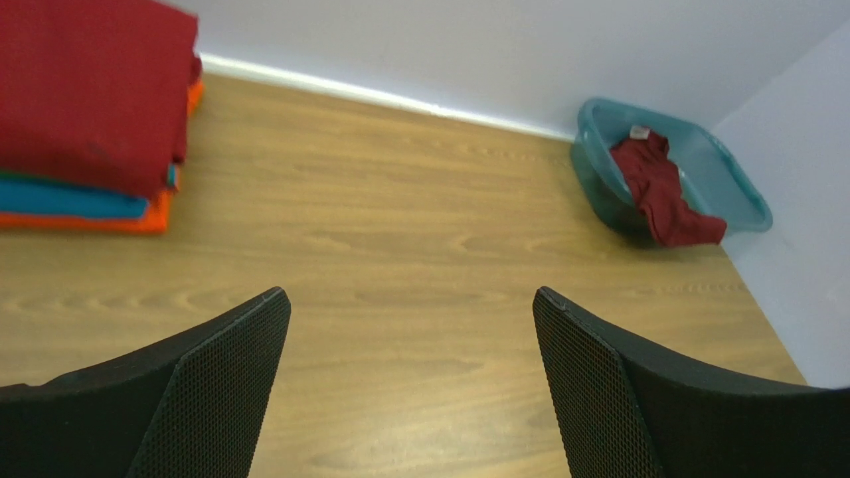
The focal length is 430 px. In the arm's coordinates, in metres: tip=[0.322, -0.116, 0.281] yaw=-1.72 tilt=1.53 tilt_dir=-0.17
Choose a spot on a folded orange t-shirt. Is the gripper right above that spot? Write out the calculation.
Folded orange t-shirt: at (95, 224)
Going straight down, the gripper lands at: (292, 454)
Error right in the picture ≈ -0.199 m
Error up in the picture ≈ 0.163 m
Picture right, in the arm's axes = (cos(yaw), sin(yaw)) = (cos(-1.72), sin(-1.72)) = (-0.149, -0.989)
Picture up, in the arm's axes = (-sin(yaw), cos(yaw)) = (0.989, -0.149)
Move = error right * picture right + error up * picture up = -0.199 * (-0.149, -0.989) + 0.163 * (0.989, -0.149) = (0.191, 0.173) m
New position = tip + move = (0.322, -0.116) + (0.191, 0.173) = (0.513, 0.057) m
Length of the move = sqrt(0.191^2 + 0.173^2) = 0.258 m
Lined up (within 0.02 m)? 0.258 >= 0.02, so no
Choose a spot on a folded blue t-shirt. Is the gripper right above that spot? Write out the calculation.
Folded blue t-shirt: at (70, 199)
Going straight down, the gripper lands at: (292, 454)
Error right in the picture ≈ -0.210 m
Error up in the picture ≈ 0.160 m
Picture right, in the arm's axes = (cos(yaw), sin(yaw)) = (cos(-1.72), sin(-1.72)) = (-0.149, -0.989)
Picture up, in the arm's axes = (-sin(yaw), cos(yaw)) = (0.989, -0.149)
Move = error right * picture right + error up * picture up = -0.210 * (-0.149, -0.989) + 0.160 * (0.989, -0.149) = (0.190, 0.184) m
New position = tip + move = (0.322, -0.116) + (0.190, 0.184) = (0.512, 0.068) m
Length of the move = sqrt(0.190^2 + 0.184^2) = 0.264 m
Lined up (within 0.02 m)? 0.264 >= 0.02, so no
